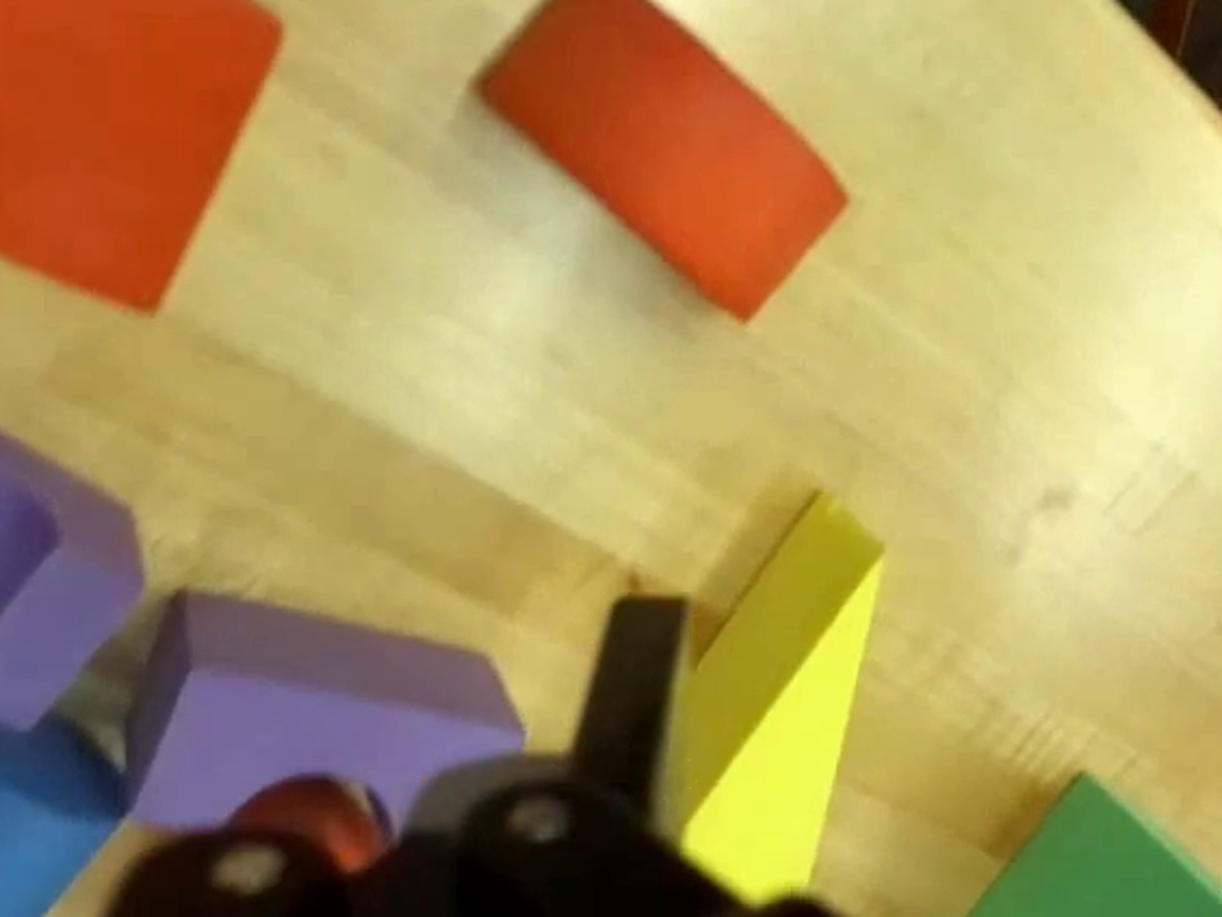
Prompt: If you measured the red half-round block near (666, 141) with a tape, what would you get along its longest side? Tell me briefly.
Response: Looks like 7.4cm.

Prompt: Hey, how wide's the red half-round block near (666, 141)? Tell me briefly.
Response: It measures about 3.7cm.

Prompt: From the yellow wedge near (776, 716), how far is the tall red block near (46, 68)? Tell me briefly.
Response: Around 24.0cm.

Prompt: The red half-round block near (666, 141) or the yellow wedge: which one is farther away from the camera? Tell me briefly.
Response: The yellow wedge, I'd say.

